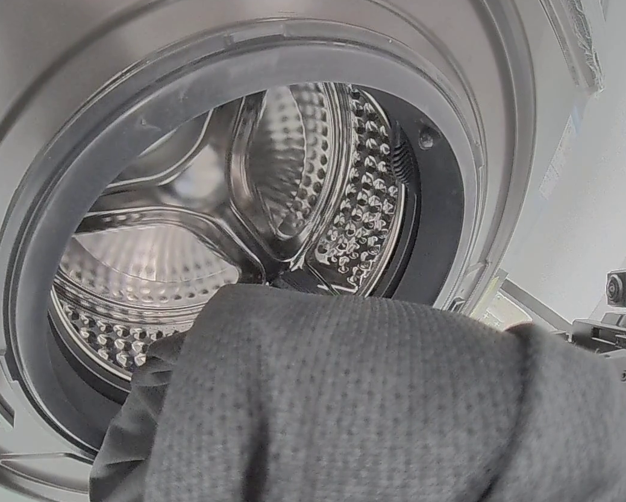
1. Give me the range from the camera to point (94, 420). [cm] Just the number.
14.9
2. Do you think point (561, 324) or point (325, 72) is closer to the camera?
point (325, 72)
3. Camera-to-point (472, 142) range, in cm? Just the number.
18.7
4. Is it point (70, 218) or point (496, 184) that's closer to the camera?
point (70, 218)
5. Range to point (479, 229), in cm? Just the number.
26.5
